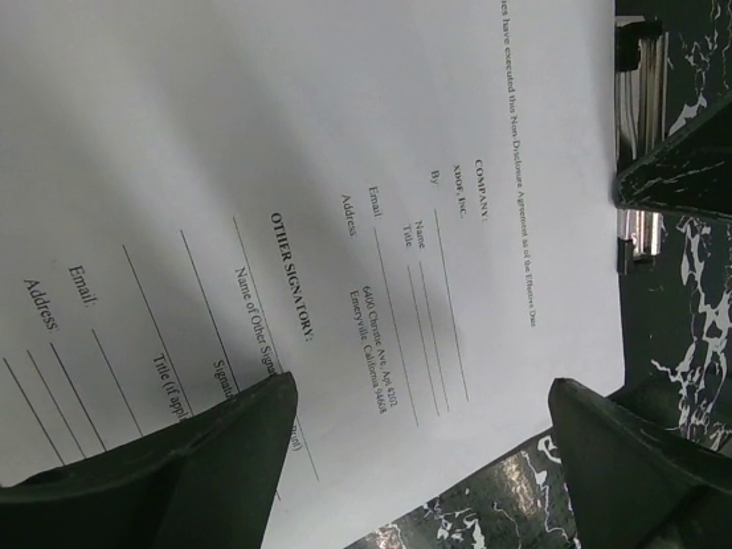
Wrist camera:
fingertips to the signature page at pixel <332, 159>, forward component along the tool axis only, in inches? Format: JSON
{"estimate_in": 1.8}

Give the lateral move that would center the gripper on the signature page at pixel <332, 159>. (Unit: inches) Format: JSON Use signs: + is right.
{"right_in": -1.0}

